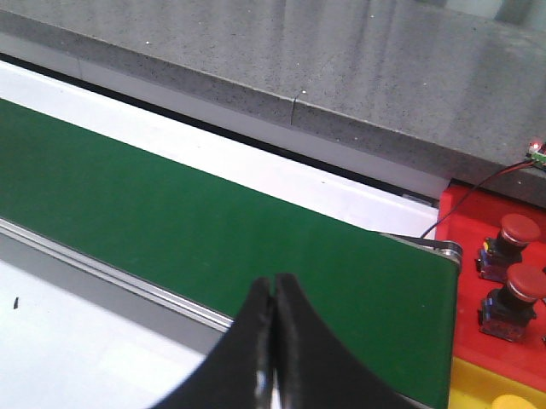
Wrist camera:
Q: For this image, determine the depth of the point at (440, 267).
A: ~0.386 m
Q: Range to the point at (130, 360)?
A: ~0.362 m
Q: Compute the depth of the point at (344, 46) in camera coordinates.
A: ~0.702 m
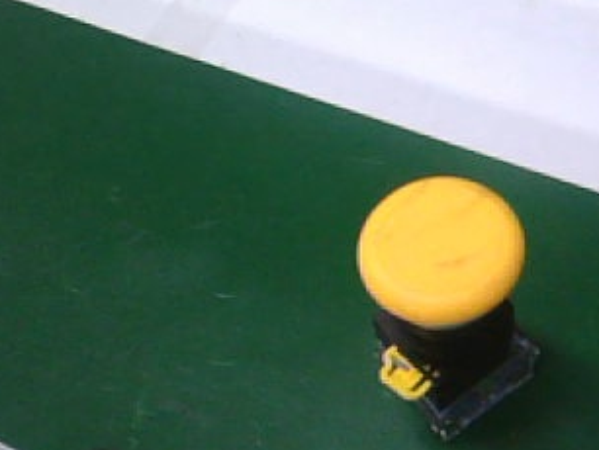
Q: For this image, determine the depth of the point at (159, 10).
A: ~0.469 m
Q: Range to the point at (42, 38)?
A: ~0.372 m
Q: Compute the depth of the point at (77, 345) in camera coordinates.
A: ~0.300 m
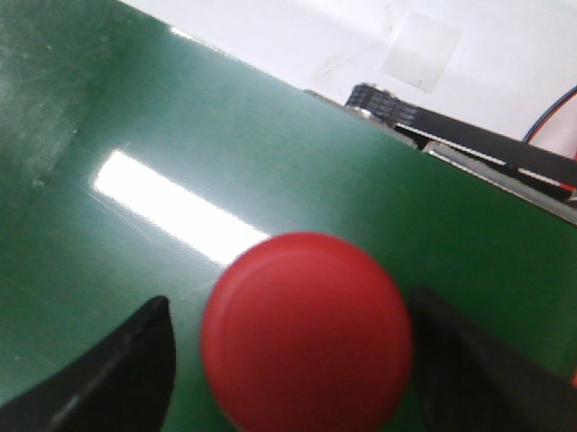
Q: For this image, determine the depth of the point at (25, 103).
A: ~0.170 m
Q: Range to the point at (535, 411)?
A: ~0.064 m
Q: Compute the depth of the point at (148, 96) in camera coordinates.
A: ~0.167 m
